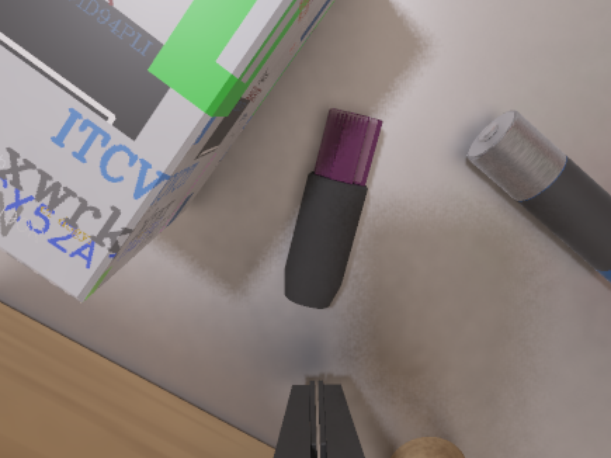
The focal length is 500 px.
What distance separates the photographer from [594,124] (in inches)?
4.75

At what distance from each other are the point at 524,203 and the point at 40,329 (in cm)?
12.1

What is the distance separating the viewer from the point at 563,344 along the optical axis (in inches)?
5.25

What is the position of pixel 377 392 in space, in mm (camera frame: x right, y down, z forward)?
(19, 44, 135)

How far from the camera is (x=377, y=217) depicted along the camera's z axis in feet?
0.408

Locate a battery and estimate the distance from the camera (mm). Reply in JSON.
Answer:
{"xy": [570, 203], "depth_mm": 110}

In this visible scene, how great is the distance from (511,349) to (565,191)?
1.81 inches

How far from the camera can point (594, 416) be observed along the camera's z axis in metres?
0.138

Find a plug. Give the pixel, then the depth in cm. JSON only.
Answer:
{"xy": [330, 210], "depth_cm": 11.1}

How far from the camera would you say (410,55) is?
0.381 ft

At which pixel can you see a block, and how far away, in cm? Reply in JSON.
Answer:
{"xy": [31, 451], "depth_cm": 9.3}

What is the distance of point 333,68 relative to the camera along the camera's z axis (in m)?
0.116

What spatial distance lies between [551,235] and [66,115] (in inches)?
4.48

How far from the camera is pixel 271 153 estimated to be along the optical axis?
0.120 metres

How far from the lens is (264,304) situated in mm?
129

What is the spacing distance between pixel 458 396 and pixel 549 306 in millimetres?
33

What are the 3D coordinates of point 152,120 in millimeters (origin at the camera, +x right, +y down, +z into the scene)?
(-17, -12, 56)
